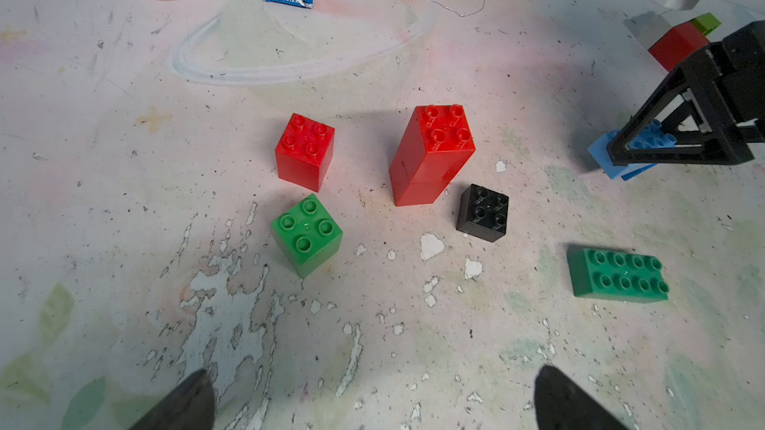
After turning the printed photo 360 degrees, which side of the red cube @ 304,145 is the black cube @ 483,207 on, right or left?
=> Right.
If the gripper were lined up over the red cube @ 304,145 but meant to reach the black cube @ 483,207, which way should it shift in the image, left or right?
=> Right.
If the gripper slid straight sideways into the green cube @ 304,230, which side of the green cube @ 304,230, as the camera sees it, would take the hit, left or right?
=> Right.
